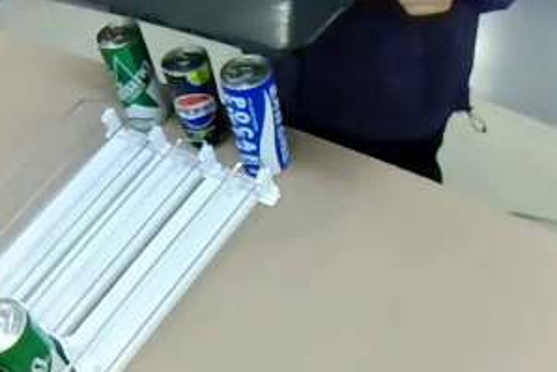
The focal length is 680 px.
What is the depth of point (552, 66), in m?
1.930
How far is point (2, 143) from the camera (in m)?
0.849
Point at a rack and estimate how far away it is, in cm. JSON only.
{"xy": [105, 243], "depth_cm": 70.9}
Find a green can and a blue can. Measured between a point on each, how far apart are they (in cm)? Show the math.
Green can: pixel (19, 350), depth ≈ 50.7 cm
Blue can: pixel (247, 79), depth ≈ 62.2 cm
Offset across the image ≈ 30.4 cm
Depth offset = 62.2 - 50.7 = 11.5 cm
Straight-line distance = √(offset across the image² + depth offset²) = √(30.4² + 11.5²) = 32.5 cm
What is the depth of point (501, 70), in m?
1.957
